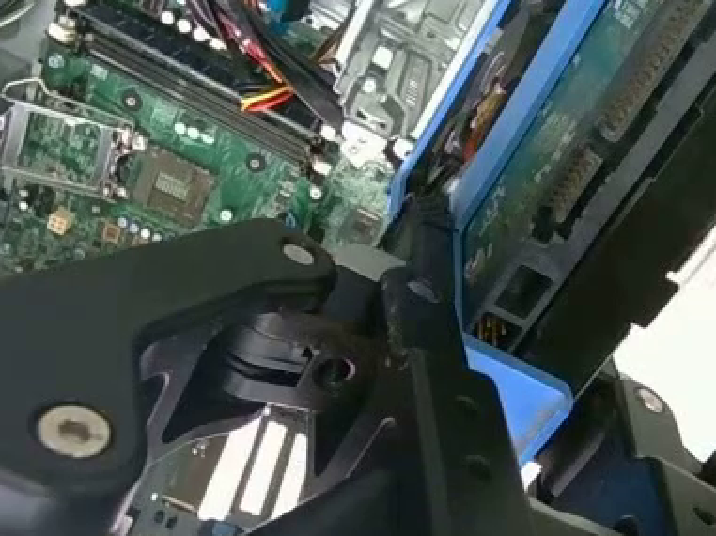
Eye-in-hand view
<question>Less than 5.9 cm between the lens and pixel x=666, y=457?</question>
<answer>No</answer>
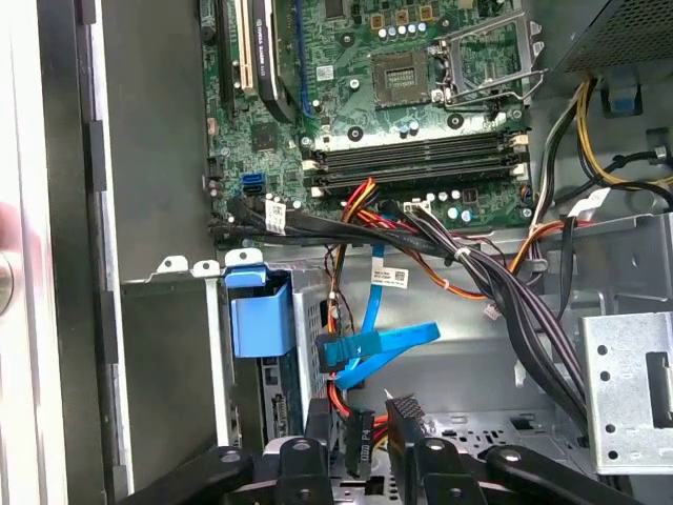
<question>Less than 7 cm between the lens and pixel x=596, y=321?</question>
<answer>No</answer>
